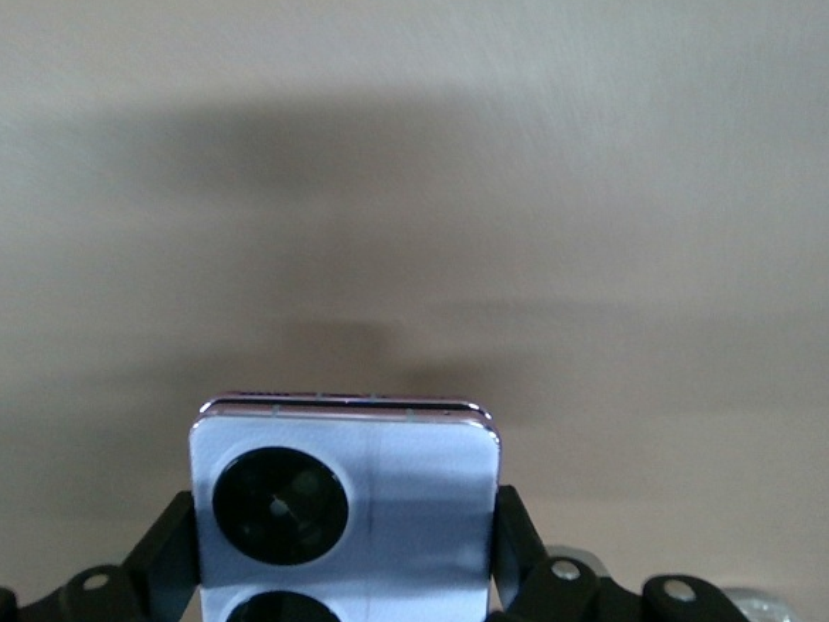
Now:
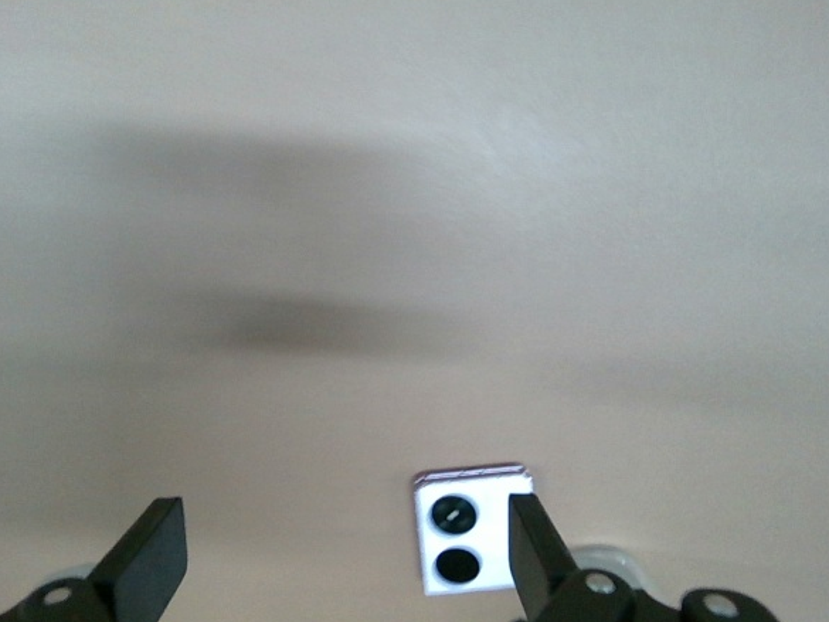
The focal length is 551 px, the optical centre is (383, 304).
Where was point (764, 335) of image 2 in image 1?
out of view
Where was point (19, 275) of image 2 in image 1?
out of view
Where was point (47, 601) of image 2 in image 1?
on the gripper
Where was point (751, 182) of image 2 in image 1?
out of view
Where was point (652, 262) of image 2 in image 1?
[753, 133]
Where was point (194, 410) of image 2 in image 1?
[80, 485]
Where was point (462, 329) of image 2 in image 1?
[440, 306]
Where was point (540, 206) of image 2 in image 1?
[531, 72]
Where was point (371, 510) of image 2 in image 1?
hidden
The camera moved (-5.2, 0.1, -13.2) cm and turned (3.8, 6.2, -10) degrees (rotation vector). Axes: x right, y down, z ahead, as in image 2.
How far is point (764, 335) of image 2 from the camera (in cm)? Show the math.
Match in image 1: out of view, so can't triangulate
Estimated depth ≈ 34.2 cm
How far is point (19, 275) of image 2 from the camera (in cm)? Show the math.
Match in image 1: out of view, so can't triangulate
Estimated depth ≈ 33.0 cm
